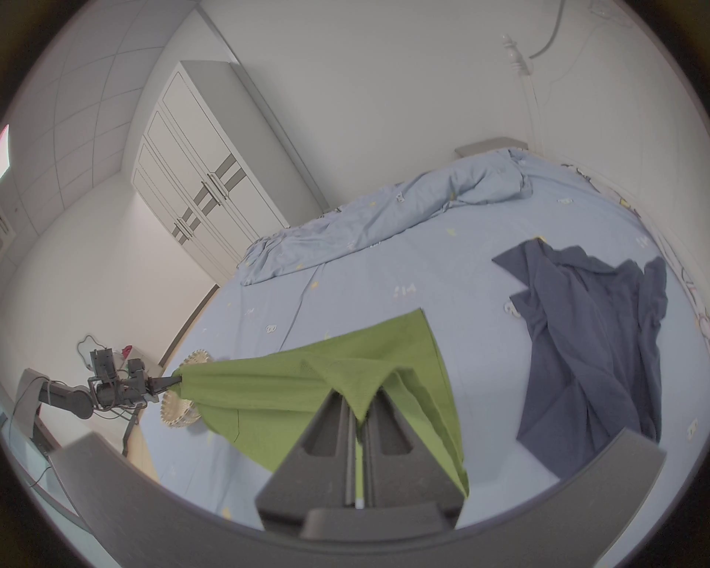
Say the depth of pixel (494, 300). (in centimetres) about 29.2 centimetres
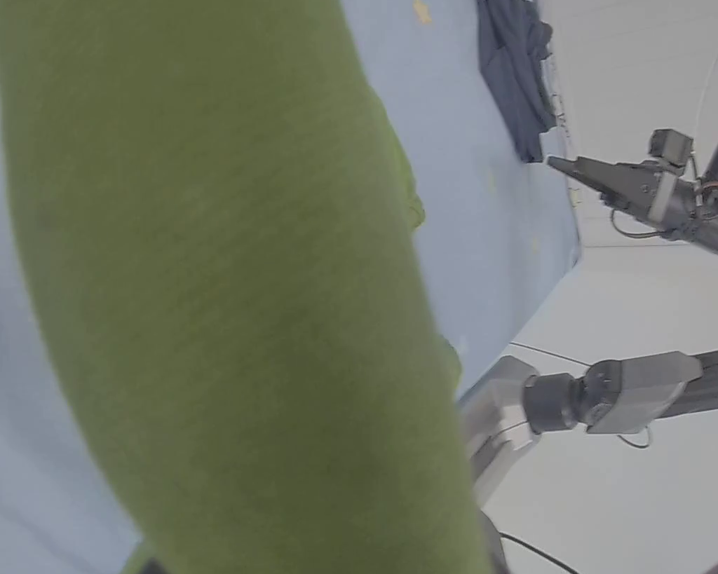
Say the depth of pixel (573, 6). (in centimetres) about 68.9 centimetres
